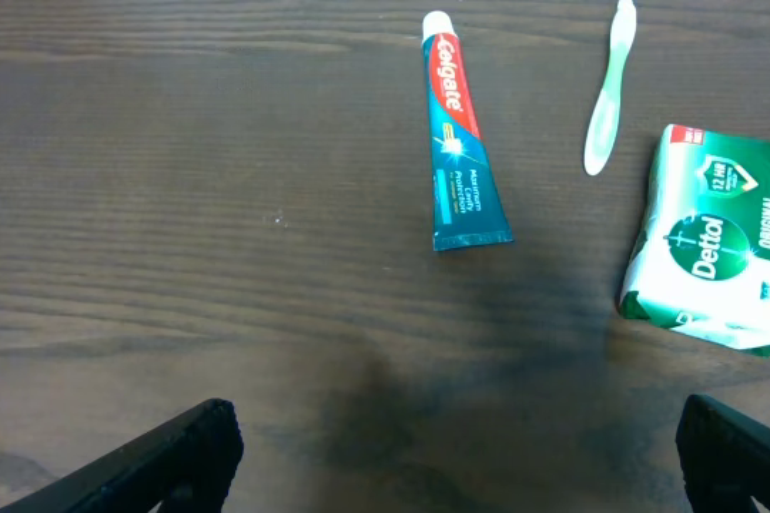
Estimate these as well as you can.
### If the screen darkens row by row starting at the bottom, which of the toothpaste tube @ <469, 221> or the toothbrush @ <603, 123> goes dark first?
the toothpaste tube

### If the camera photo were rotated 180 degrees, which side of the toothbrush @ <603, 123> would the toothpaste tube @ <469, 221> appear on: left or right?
right

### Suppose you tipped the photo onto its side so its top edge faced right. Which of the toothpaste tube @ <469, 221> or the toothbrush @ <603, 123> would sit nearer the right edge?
the toothbrush

